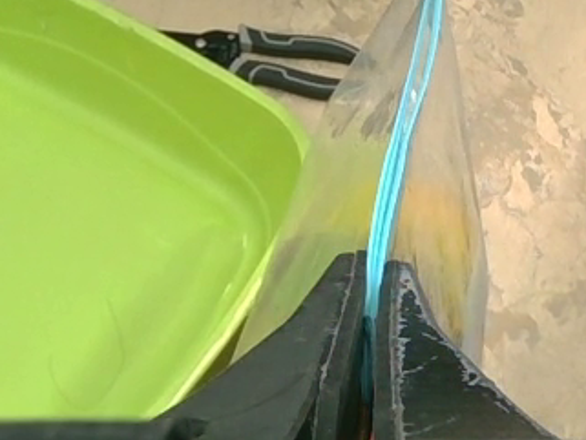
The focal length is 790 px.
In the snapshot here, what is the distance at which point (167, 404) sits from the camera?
1.149 ft

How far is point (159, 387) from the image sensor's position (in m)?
0.44

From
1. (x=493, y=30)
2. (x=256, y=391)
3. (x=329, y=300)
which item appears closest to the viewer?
(x=256, y=391)

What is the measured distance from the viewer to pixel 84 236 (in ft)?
1.60

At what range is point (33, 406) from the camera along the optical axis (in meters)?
0.43

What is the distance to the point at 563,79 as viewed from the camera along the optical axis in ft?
1.99

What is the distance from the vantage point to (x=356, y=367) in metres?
0.10

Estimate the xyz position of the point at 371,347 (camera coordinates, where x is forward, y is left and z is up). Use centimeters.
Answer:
(10.6, -1.1, -1.7)

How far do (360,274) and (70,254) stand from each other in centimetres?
37.5

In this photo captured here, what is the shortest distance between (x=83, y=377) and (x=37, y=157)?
0.496ft

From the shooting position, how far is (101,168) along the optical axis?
517 mm

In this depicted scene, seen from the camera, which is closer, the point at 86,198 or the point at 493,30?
the point at 86,198

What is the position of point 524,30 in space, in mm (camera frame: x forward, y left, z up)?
(638, -197, 161)

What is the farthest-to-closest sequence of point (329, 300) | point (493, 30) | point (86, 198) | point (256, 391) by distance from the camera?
point (493, 30)
point (86, 198)
point (329, 300)
point (256, 391)

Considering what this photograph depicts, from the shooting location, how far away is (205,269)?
48.2 cm

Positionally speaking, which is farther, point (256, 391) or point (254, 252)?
point (254, 252)

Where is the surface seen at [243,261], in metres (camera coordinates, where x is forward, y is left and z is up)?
(0.486, 0.027, -0.024)

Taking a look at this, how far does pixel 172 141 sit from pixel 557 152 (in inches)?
10.79

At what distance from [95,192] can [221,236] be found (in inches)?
3.23

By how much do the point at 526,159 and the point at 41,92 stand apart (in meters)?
0.34

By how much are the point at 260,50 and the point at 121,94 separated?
0.378 feet

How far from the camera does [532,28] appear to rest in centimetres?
63.9

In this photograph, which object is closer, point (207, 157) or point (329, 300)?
point (329, 300)
